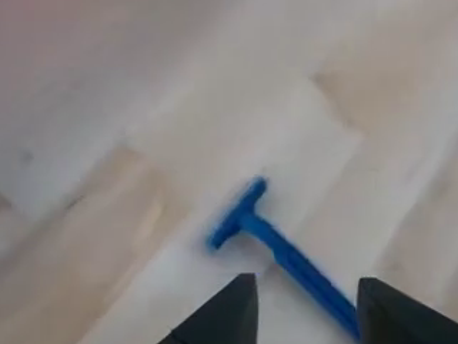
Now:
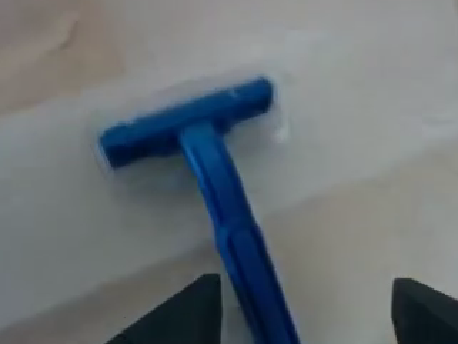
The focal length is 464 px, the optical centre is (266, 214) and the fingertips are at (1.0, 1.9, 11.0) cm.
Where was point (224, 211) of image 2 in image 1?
[274, 244]
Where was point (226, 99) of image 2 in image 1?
[249, 194]
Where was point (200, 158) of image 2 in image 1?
[256, 225]
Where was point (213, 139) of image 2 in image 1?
[251, 216]
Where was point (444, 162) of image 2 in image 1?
[353, 168]
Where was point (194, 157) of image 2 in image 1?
[253, 226]
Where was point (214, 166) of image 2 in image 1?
[258, 226]
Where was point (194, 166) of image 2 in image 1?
[255, 230]
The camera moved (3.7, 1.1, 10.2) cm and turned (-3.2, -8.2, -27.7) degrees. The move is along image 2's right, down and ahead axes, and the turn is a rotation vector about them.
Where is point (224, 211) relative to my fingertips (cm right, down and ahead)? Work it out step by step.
Match in image 1: (274, 244)
Lens distortion: small
With the camera's turn undone = (274, 244) rotated by (3.2, 8.2, 27.7) degrees = (329, 235)
Shift in x = 329 - 224 = 105 px
Pixels from centre = 329 - 266 = 63 px
Depth = (focal length * move right - pixels from centre * move ahead) / shift = (464 * 3.7 - 63 * 10.2) / 105 = (1716.8 - 642.6) / 105 = 1074.2 / 105 = 10.2 cm
Right of the camera = (x - centre x) * depth / focal length = (224 - 266) * 10.2 / 464 = -0.9 cm
Down from the camera = (y - centre y) * depth / focal length = (211 - 214) * 10.2 / 464 = -0.1 cm
Offset = (right, down, depth) - fingertips = (-0.9, -0.1, 10.2) - (1.0, 1.9, 11.0) = (-1.9, -2.0, -0.8) cm
Between the fingers? no
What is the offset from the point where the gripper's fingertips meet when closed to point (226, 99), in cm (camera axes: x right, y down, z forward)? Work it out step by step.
Match in image 1: (249, 194)
Lens distortion: small
With the camera's turn undone = (249, 194) rotated by (3.2, 8.2, 27.7) degrees = (331, 179)
Shift in x = 331 - 226 = 105 px
Pixels from centre = 331 - 266 = 65 px
Depth = (focal length * move right - pixels from centre * move ahead) / shift = (464 * 3.7 - 65 * 10.2) / 105 = (1716.8 - 663) / 105 = 1053.8 / 105 = 10.0 cm
Right of the camera = (x - centre x) * depth / focal length = (226 - 266) * 10.0 / 464 = -0.9 cm
Down from the camera = (y - centre y) * depth / focal length = (99 - 214) * 10.0 / 464 = -2.5 cm
Offset = (right, down, depth) - fingertips = (-0.9, -2.5, 10.0) - (1.0, 1.9, 11.0) = (-1.9, -4.4, -1.0) cm
Between the fingers? no
